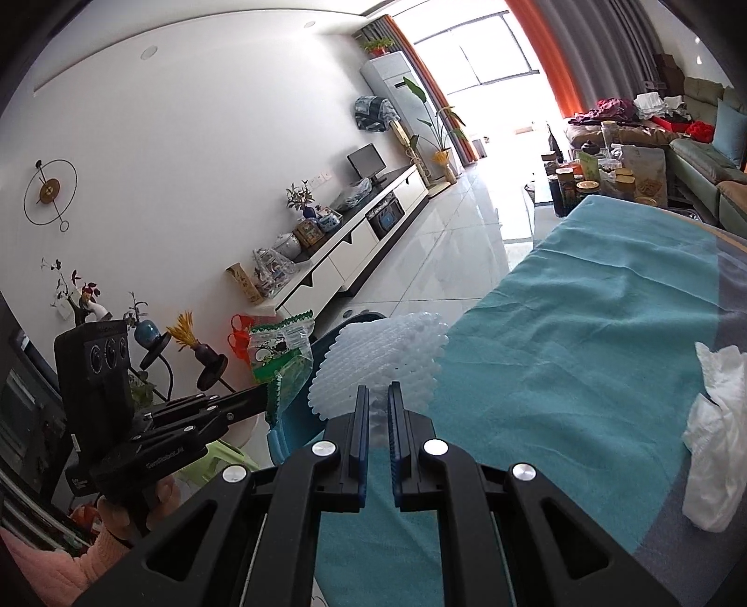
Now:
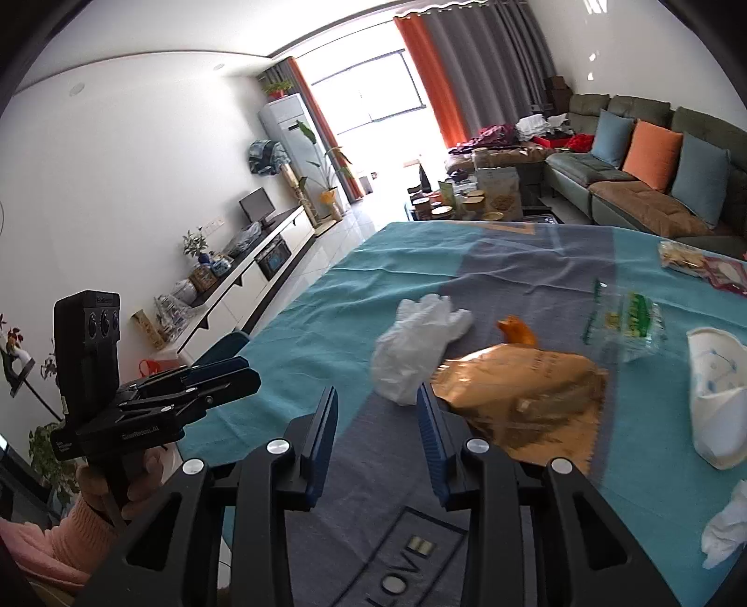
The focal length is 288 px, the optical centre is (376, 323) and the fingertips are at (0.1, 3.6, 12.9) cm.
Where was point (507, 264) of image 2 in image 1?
out of view
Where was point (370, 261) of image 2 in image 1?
[598, 250]
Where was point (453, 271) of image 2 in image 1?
[716, 299]
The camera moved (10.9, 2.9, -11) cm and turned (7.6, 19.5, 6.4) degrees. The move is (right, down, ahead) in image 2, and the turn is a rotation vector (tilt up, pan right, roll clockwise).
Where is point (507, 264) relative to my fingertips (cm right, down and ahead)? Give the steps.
In image 1: out of view, so can't triangulate
Depth by eye ≈ 26.2 cm
Right of the camera ≈ 13.1 cm
Down from the camera ≈ -5.9 cm
Offset = (right, down, depth) − fingertips = (13.1, -5.9, 26.2) − (0.1, 3.6, 12.9) = (13.0, -9.5, 13.3) cm
If I closed now, would that point be between the fingertips? no
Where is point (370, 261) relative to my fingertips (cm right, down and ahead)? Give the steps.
In image 1: (598, 250)
Lens distortion: too large to triangulate
Depth by eye ≈ 36.4 cm
Right of the camera ≈ -0.7 cm
Down from the camera ≈ -8.0 cm
Offset = (right, down, depth) − fingertips = (-0.7, -8.0, 36.4) − (0.1, 3.6, 12.9) = (-0.8, -11.6, 23.5) cm
If I closed now, would that point be between the fingertips? no
